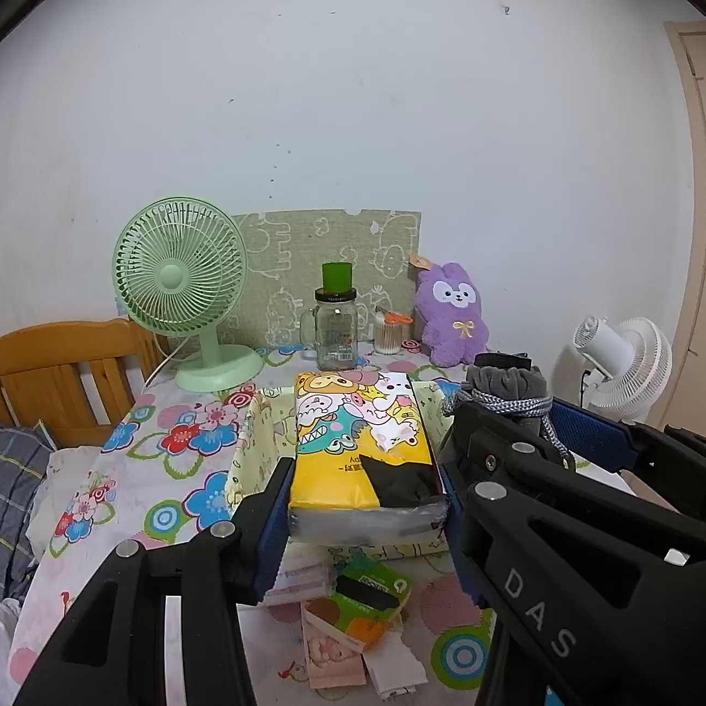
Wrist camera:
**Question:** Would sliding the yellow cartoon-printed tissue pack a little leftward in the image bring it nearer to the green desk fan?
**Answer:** Yes.

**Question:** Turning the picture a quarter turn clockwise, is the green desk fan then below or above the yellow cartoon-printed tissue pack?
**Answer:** Above.

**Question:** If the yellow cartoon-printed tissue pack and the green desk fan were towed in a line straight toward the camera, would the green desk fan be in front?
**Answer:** No.

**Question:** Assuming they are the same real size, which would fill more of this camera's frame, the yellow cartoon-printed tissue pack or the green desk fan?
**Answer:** The yellow cartoon-printed tissue pack.

